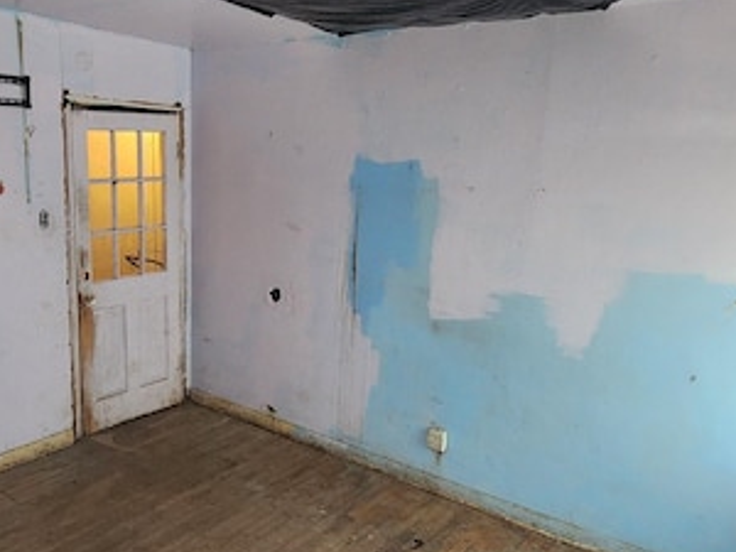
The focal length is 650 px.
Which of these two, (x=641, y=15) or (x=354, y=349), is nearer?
(x=641, y=15)

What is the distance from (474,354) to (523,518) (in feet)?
2.61

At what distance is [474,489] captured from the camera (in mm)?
3389

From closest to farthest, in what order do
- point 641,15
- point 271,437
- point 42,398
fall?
point 641,15 → point 42,398 → point 271,437

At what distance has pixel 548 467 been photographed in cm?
321

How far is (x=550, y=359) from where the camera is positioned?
124 inches

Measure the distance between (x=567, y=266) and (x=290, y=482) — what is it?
1708mm

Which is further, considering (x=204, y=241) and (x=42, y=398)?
(x=204, y=241)

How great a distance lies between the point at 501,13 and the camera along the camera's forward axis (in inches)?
110

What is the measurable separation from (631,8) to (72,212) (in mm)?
2719

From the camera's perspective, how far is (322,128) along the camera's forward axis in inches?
140

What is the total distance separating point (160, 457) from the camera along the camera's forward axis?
3493 millimetres

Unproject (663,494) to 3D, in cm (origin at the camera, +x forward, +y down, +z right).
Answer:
(300, 90, 117)

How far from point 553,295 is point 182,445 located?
214 cm

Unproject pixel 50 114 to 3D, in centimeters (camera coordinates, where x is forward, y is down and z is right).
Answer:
(313, -84, -164)

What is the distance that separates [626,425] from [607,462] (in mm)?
194

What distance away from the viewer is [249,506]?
3.12 metres

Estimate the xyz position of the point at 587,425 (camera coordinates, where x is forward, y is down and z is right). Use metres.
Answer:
(3.11, 0.65, 0.92)

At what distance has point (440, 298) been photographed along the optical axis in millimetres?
3364

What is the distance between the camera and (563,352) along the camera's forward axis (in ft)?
10.2

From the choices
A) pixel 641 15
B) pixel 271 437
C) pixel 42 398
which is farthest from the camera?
pixel 271 437

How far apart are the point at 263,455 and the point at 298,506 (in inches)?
22.3

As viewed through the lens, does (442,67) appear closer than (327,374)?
Yes
